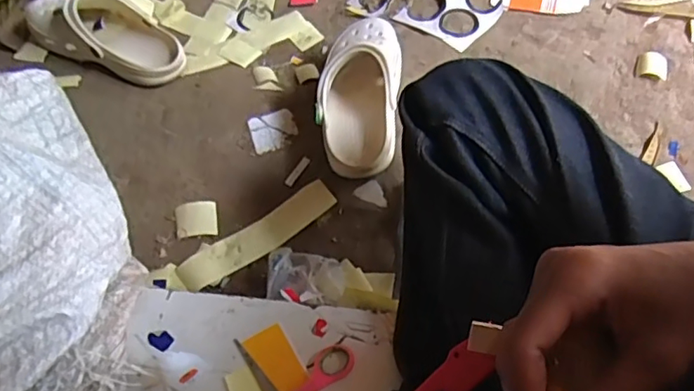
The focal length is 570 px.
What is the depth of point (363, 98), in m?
0.671
